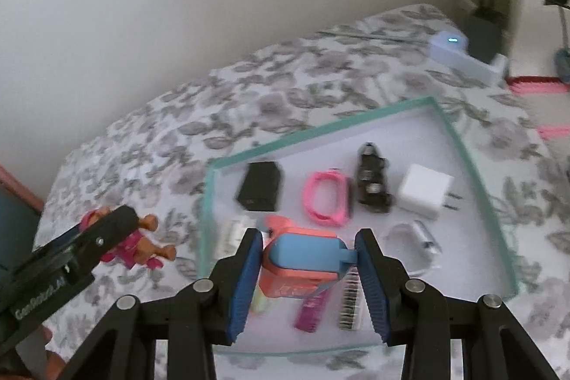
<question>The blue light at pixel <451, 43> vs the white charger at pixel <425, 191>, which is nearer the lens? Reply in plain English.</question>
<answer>Of the blue light at pixel <451, 43> and the white charger at pixel <425, 191>, the shallower in depth is the white charger.</answer>
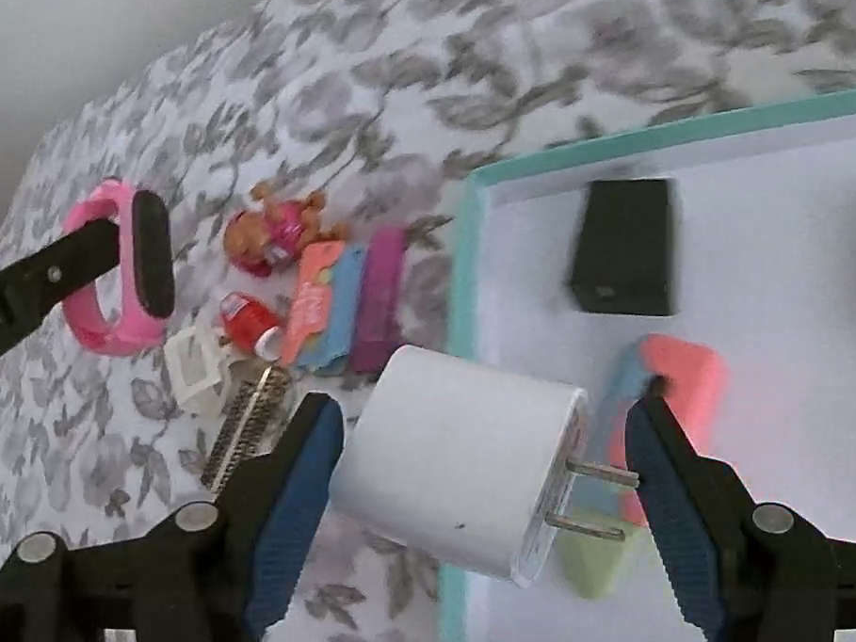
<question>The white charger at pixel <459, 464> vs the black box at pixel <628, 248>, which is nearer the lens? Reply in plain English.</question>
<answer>Of the white charger at pixel <459, 464> and the black box at pixel <628, 248>, the shallower in depth is the white charger.</answer>
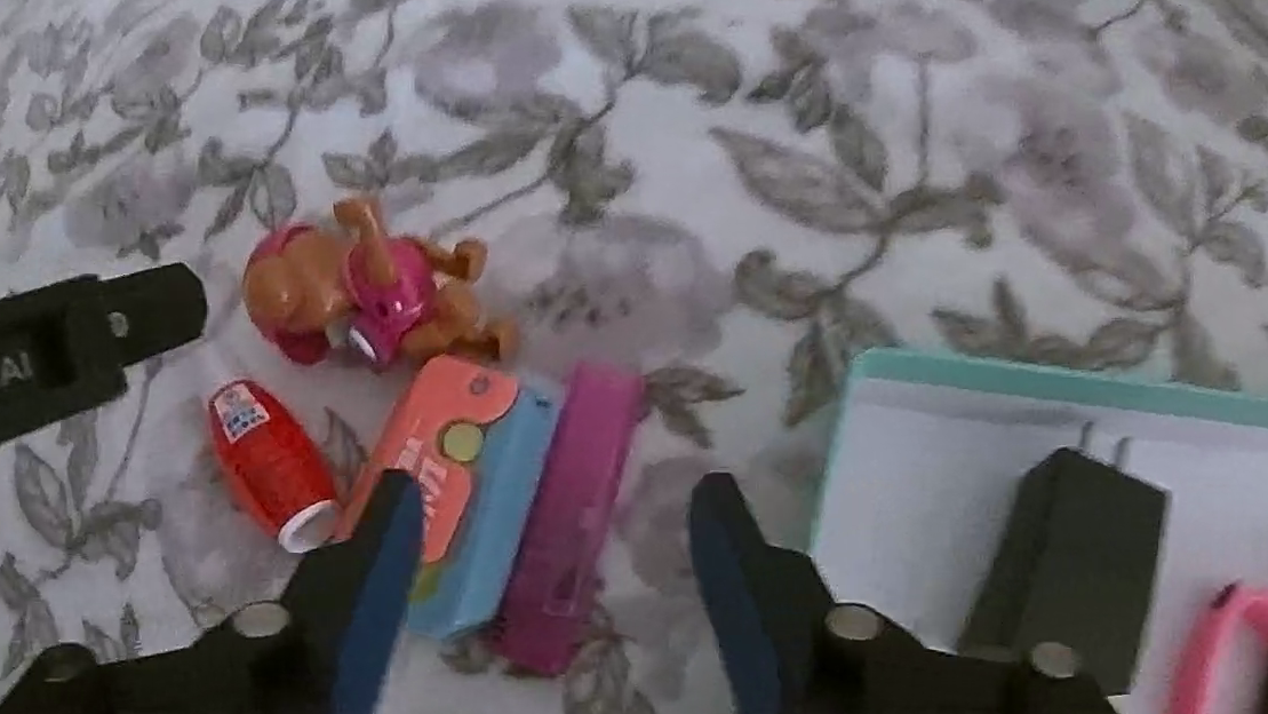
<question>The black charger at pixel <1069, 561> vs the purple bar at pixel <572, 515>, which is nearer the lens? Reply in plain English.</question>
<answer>Of the black charger at pixel <1069, 561> and the purple bar at pixel <572, 515>, the shallower in depth is the black charger.</answer>
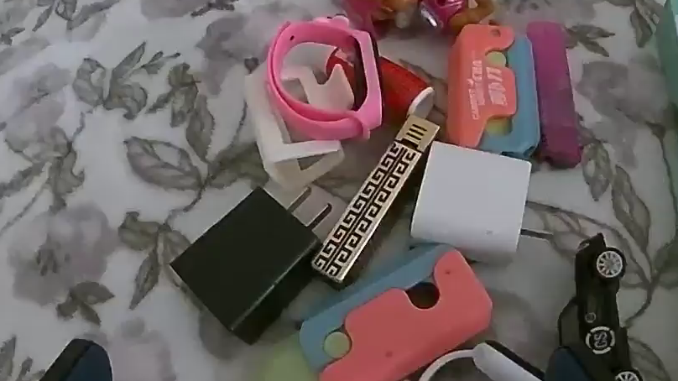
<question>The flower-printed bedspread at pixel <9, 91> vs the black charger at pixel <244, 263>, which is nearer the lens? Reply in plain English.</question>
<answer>Of the flower-printed bedspread at pixel <9, 91> and the black charger at pixel <244, 263>, the shallower in depth is the black charger.</answer>
